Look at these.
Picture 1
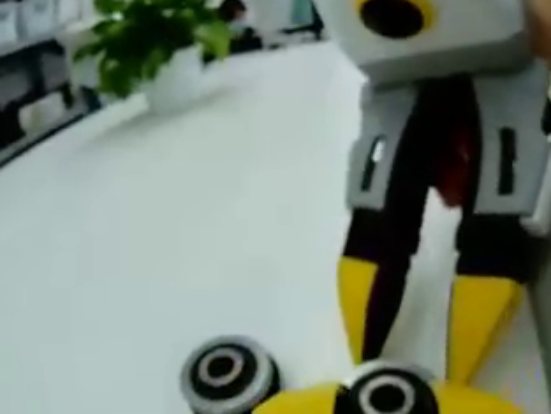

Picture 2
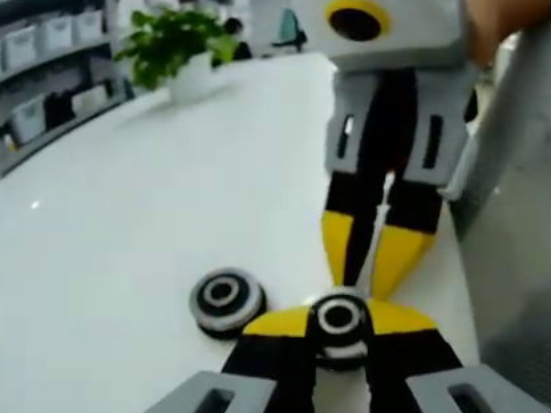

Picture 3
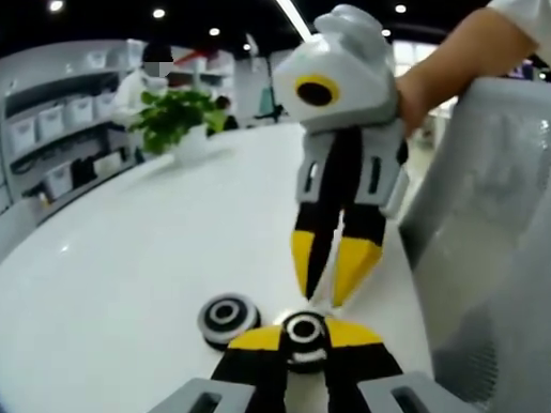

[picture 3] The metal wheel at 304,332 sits 11 centimeters from the camera.
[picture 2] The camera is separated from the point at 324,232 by 15 centimeters.
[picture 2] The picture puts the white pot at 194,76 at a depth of 70 centimeters.
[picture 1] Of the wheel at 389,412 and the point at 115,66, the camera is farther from the point at 115,66.
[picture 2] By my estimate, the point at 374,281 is 13 centimeters from the camera.
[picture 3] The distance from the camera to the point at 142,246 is 27 centimeters.
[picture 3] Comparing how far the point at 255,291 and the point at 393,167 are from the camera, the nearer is the point at 393,167.
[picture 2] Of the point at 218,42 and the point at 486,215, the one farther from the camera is the point at 218,42.
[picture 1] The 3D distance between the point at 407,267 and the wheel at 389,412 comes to 7 centimeters.
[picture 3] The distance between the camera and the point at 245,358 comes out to 8 centimeters.
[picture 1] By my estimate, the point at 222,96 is 80 centimeters from the camera.
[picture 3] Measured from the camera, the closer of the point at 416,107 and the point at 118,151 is the point at 416,107.
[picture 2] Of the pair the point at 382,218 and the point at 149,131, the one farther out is the point at 149,131.
